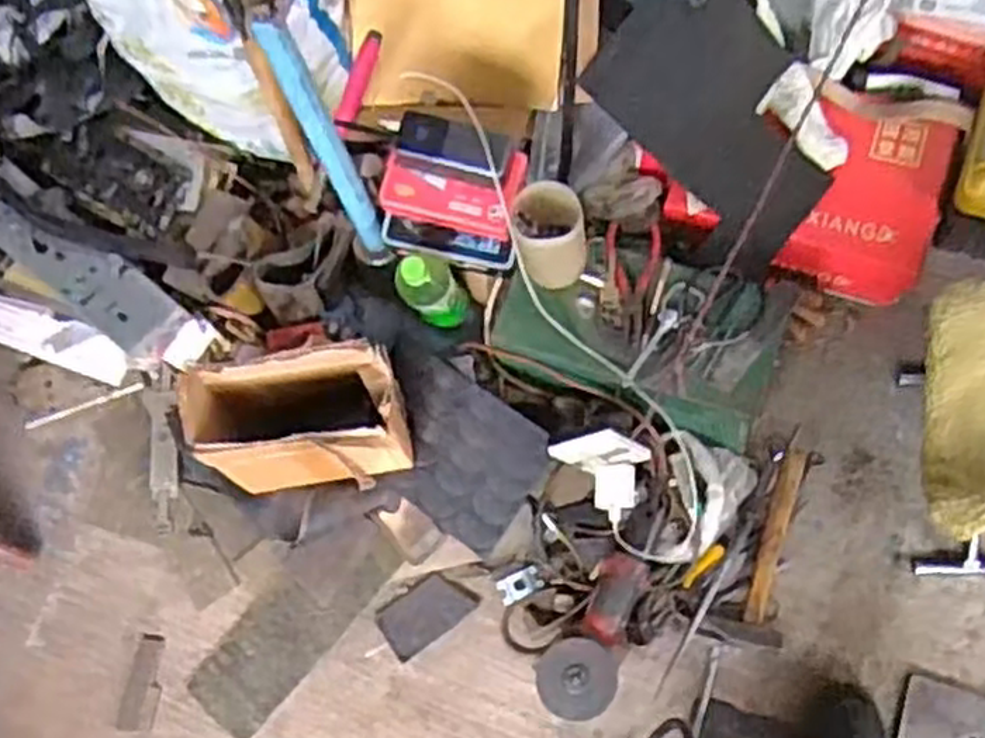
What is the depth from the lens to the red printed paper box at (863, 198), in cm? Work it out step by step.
Edge pixels: (905, 115), (847, 300)
Real size across the line of sight ≈ 23.9 cm
Size in pixels = √((905 - 847)² + (300 - 115)²) = 194 px
Focal length ≈ 990 px
Depth = focal length · real size / size in pixels = 990 · 23.9 / 194 = 122.0 cm
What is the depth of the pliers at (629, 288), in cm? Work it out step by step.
Edge pixels: (634, 233), (629, 337)
Real size across the line of sight ≈ 11.9 cm
Size in pixels = √((634 - 629)² + (337 - 233)²) = 104 px
Depth = focal length · real size / size in pixels = 990 · 11.9 / 104 = 113.3 cm
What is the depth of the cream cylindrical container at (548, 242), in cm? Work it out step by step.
Edge pixels: (548, 180), (548, 290)
Real size across the line of sight ≈ 12.0 cm
Size in pixels = 290 - 180 = 110 px
Depth = focal length · real size / size in pixels = 990 · 12.0 / 110 = 108.0 cm
